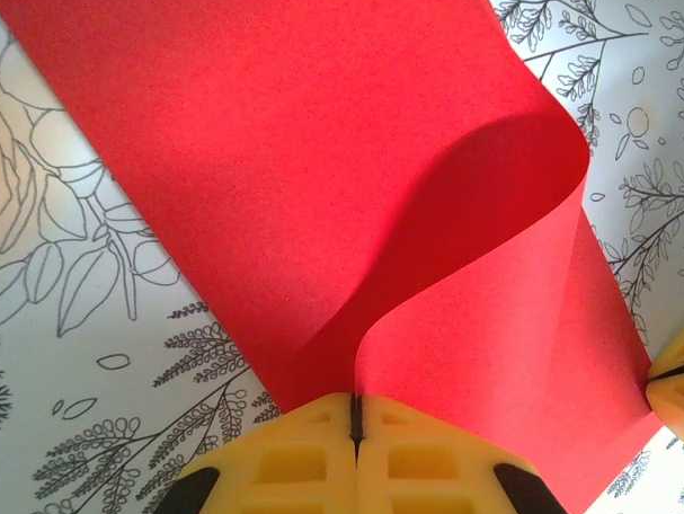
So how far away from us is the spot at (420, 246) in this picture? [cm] 10.2cm
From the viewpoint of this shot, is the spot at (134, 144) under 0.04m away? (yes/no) no
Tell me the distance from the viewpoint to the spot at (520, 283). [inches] 4.3in
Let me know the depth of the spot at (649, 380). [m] 0.133m
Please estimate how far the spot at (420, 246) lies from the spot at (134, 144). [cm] 6.4cm
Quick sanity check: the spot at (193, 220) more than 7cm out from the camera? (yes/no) yes
